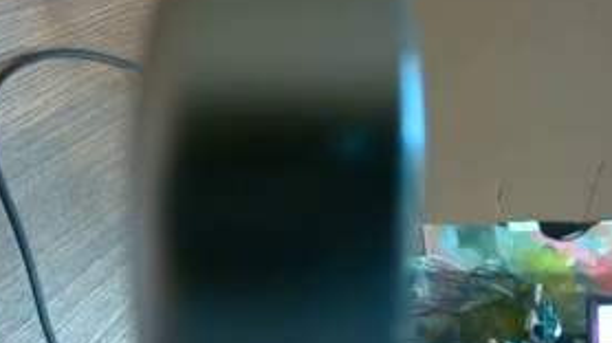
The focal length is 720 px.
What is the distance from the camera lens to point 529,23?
0.83 m

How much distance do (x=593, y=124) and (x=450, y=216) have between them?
21.6 centimetres

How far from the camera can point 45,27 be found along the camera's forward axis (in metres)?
0.35

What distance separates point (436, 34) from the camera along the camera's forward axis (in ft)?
2.86

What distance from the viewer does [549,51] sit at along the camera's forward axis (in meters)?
0.84

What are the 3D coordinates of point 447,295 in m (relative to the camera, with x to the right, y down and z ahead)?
(0.483, 0.426, 2.446)

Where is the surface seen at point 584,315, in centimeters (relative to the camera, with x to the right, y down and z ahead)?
(91.9, 47.8, 236.9)

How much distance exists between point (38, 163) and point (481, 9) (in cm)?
63.0

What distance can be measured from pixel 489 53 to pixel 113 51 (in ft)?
1.88

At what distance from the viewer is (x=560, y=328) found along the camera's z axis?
2.34 meters

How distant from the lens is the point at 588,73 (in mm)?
838

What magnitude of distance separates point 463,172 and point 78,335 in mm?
661

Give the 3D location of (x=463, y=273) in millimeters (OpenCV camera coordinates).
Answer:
(548, 359, 2508)

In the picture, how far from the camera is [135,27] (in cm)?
41.6

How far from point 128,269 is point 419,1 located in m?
0.58

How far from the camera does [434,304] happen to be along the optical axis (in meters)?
2.42

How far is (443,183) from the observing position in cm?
94.7
